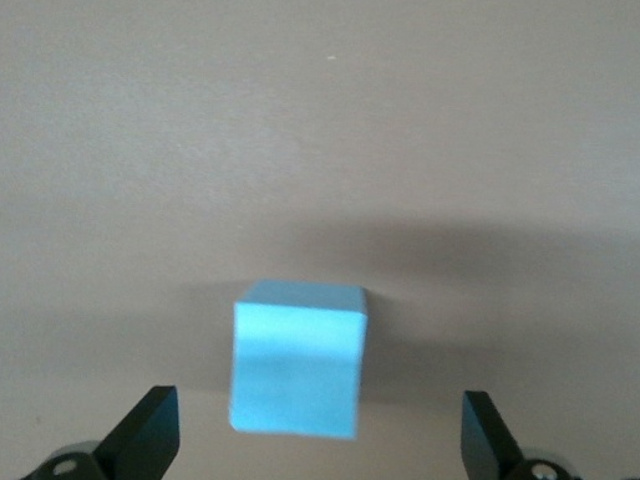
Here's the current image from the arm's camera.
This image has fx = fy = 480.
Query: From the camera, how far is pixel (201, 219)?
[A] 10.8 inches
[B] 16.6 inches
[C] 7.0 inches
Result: [A] 10.8 inches
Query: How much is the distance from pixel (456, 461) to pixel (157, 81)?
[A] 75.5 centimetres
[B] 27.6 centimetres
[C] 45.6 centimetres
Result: [B] 27.6 centimetres
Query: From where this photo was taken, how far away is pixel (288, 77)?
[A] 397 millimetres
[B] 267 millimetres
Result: [B] 267 millimetres
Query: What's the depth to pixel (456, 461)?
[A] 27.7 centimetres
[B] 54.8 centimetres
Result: [A] 27.7 centimetres
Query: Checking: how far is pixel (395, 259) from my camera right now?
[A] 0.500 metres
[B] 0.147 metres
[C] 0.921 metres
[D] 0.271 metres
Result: [D] 0.271 metres
